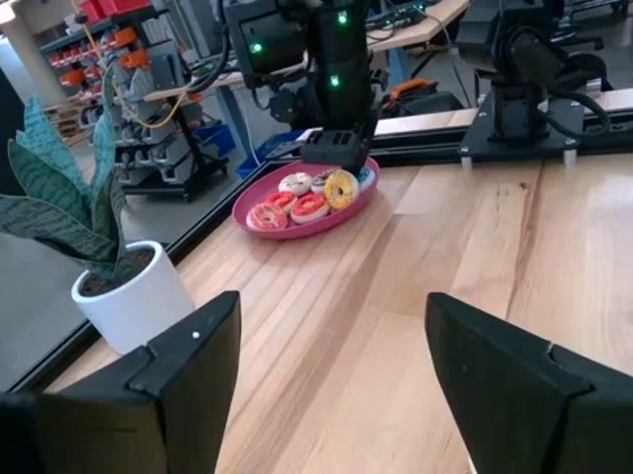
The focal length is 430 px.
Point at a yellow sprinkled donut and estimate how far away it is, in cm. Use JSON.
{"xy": [342, 183], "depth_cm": 49.6}
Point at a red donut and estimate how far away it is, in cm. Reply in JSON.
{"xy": [265, 216], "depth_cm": 51.9}
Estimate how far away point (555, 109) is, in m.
0.519
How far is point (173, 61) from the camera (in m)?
2.631
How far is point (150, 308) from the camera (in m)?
0.410
